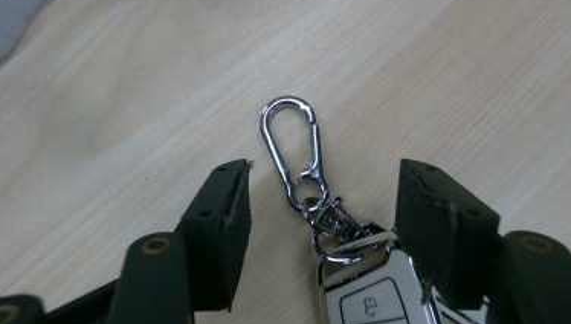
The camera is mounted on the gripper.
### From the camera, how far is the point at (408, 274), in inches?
4.0 inches.

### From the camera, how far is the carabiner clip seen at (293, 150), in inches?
5.2 inches.

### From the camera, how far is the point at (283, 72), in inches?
5.3 inches.

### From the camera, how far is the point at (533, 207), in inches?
5.2 inches.

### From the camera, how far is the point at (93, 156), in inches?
5.1 inches.

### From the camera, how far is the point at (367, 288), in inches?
4.2 inches.

